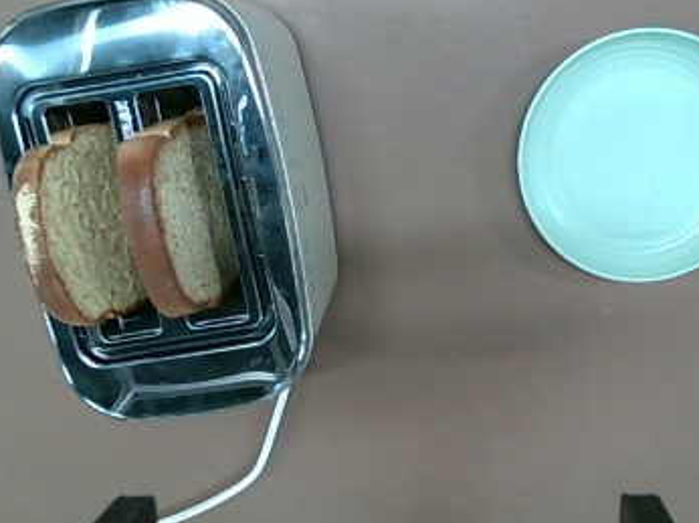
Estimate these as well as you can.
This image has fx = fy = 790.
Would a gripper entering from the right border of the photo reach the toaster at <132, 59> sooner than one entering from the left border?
no
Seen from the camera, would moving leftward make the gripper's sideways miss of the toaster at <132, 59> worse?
no
